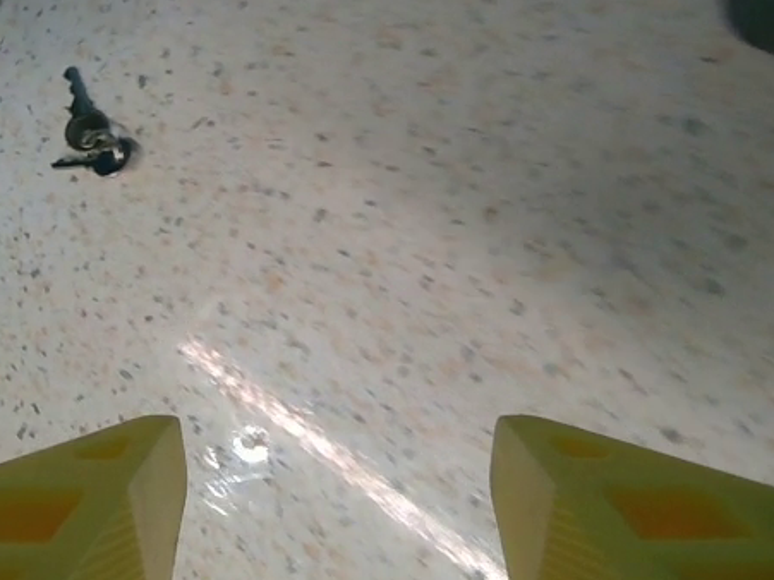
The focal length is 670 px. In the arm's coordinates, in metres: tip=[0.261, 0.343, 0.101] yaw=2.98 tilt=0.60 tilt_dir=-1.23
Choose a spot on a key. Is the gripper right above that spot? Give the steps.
Key: at (90, 132)
Where the gripper would land: (443, 348)
Offset right in the image ≈ -0.111 m
Offset up in the image ≈ 0.064 m
Image right, in the arm's axes = (cos(yaw), sin(yaw)) = (cos(2.98), sin(2.98)) = (-0.987, 0.161)
Image up, in the arm's axes = (-sin(yaw), cos(yaw)) = (-0.161, -0.987)
Move = offset right × image right + offset up × image up = -0.111 × (-0.987, 0.161) + 0.064 × (-0.161, -0.987) = (0.099, -0.081) m
New position = tip + move = (0.261, 0.343) + (0.099, -0.081) = (0.360, 0.262) m
Distance to move = √(0.099² + (-0.081)²) = 0.128 m
Lined up (within 0.02 m)? 0.128 ≥ 0.02, so no
